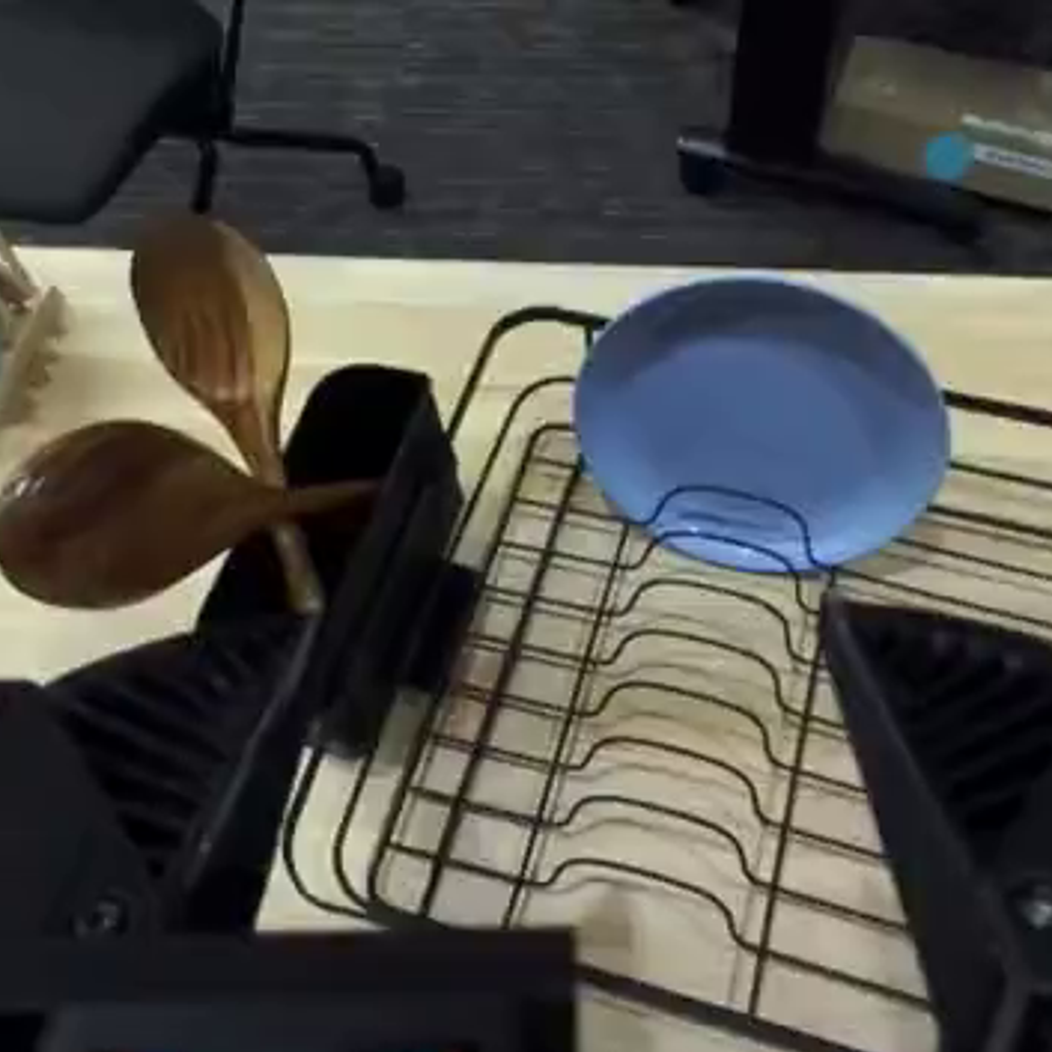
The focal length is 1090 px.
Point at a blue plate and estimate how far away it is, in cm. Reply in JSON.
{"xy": [761, 415], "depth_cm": 53.0}
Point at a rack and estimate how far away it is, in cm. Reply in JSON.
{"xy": [609, 791], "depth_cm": 52.2}
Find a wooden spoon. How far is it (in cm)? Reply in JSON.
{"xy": [123, 505], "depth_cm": 35.8}
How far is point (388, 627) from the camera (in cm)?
49.0
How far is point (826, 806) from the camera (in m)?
0.51
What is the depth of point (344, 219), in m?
2.00
